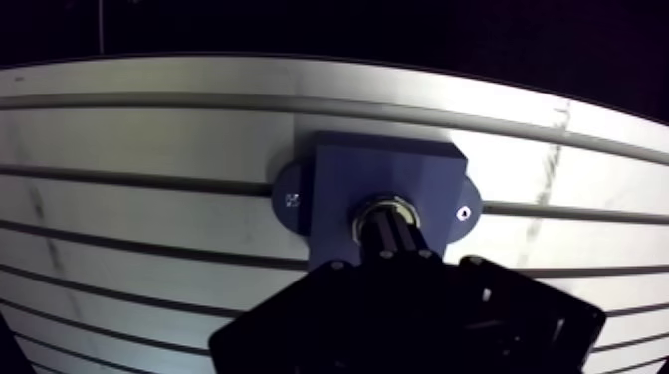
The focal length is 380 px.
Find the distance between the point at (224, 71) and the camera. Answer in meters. 0.19
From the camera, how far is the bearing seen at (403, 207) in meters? 0.18
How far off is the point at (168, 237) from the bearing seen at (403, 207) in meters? 0.15
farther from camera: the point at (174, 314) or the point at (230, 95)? point at (174, 314)
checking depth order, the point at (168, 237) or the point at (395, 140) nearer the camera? point at (395, 140)
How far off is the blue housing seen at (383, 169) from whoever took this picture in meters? 0.18
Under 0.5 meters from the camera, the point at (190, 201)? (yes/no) Yes
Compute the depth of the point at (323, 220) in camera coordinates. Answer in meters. 0.19
